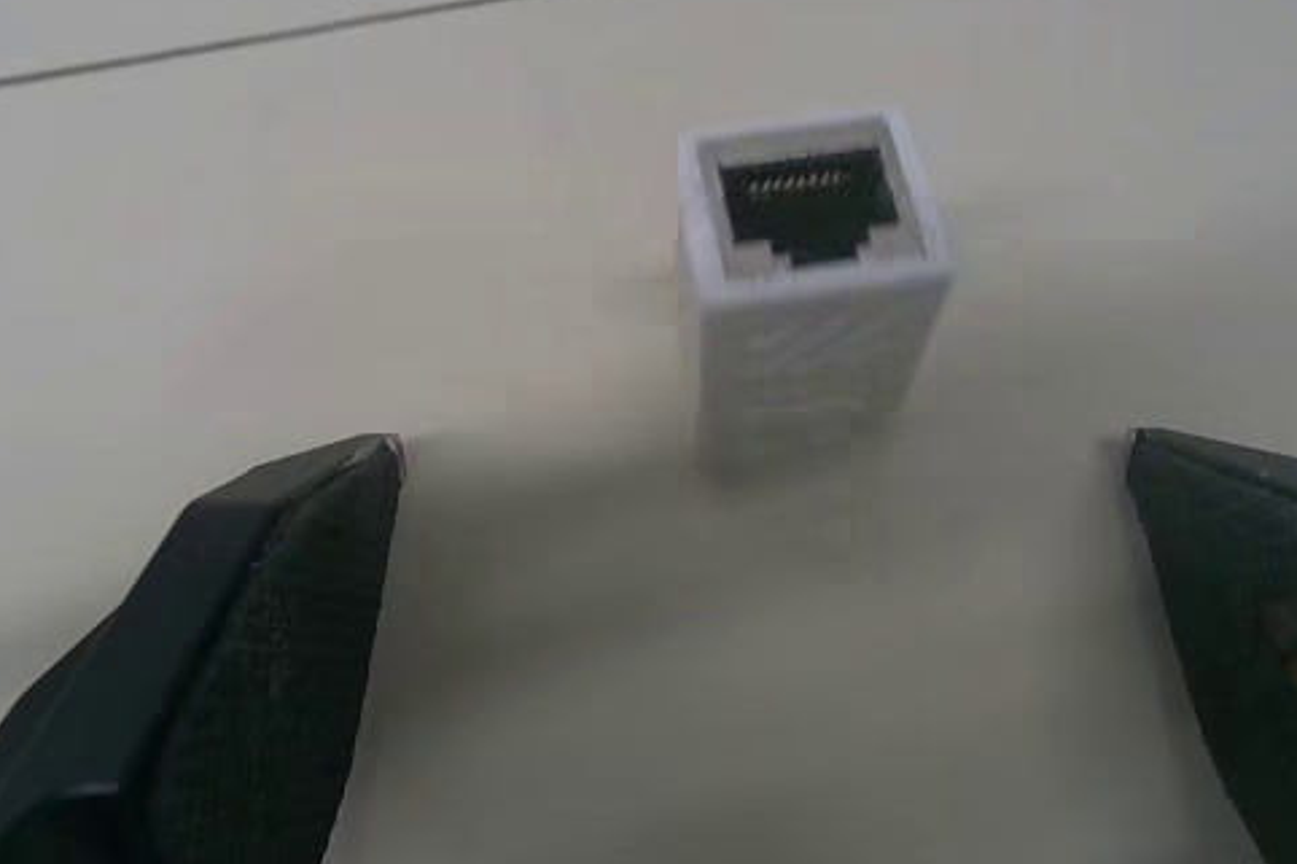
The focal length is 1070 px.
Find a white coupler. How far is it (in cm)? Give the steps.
Location: (811, 281)
Edges: (691, 304), (951, 280)
Span in pixels = √((951 − 691)² + (304 − 280)²) = 261 px
Physical span ≈ 2.1 cm
Depth = focal length × physical span ÷ span in pixels = 1070 × 2.1 ÷ 261 = 8.6 cm
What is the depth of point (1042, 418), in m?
0.11
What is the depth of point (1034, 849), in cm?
9.1
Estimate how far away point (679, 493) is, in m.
0.11
